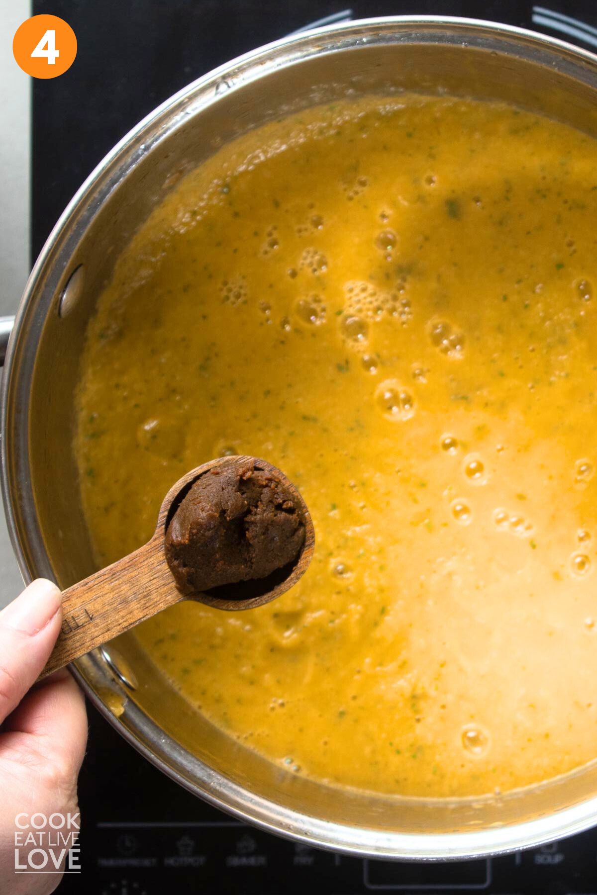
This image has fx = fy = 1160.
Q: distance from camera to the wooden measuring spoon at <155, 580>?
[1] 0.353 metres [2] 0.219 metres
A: 1
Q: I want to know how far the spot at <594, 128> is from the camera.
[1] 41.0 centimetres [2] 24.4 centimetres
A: 1
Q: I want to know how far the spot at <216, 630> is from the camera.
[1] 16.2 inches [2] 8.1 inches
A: 1
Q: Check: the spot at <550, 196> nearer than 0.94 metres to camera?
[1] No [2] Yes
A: 2
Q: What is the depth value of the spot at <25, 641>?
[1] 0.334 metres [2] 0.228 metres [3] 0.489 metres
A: 1
